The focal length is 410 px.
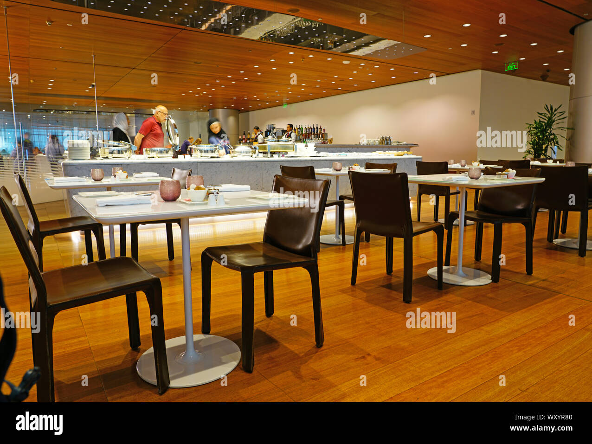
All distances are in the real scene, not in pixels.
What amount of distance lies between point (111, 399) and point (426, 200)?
738 centimetres

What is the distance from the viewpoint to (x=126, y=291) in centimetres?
156

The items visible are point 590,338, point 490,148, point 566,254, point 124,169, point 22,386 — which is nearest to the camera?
point 22,386

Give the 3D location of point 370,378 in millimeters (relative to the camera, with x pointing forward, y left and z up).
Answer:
(1839, -337, -703)

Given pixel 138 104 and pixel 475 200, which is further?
pixel 138 104

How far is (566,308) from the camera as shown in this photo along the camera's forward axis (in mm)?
2623

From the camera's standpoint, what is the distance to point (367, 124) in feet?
44.0

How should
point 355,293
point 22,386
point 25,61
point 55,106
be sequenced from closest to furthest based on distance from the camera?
1. point 22,386
2. point 355,293
3. point 25,61
4. point 55,106

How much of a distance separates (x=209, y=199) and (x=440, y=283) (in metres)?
1.98

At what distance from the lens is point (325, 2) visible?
562 centimetres

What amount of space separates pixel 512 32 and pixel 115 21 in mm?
6601

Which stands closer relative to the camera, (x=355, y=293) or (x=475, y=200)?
(x=355, y=293)

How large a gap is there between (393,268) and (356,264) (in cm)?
67

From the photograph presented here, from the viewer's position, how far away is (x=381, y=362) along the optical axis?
1984mm

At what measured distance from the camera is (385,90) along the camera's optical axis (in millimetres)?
12732

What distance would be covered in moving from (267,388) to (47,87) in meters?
12.0

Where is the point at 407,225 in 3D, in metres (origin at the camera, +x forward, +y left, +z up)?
(2.69, -0.73, -0.02)

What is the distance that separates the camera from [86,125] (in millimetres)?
10032

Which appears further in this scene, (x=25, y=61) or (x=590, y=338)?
(x=25, y=61)

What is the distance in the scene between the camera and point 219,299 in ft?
9.21

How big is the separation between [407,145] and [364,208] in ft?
21.3

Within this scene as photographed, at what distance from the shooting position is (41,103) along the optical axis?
359 inches
